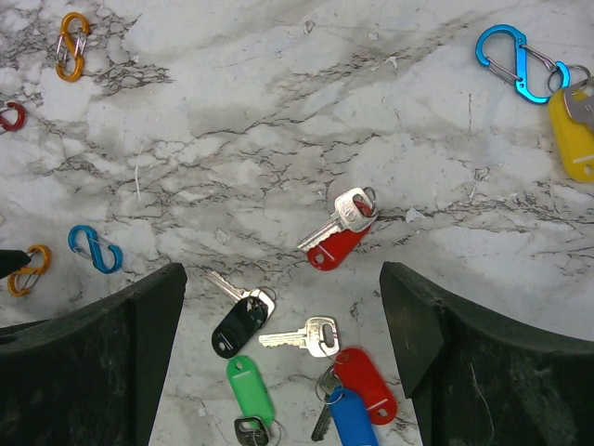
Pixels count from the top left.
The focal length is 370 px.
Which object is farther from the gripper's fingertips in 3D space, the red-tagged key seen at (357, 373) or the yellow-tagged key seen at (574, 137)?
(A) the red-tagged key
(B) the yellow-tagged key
B
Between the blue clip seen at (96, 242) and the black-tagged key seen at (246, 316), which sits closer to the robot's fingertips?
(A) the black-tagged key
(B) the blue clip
A
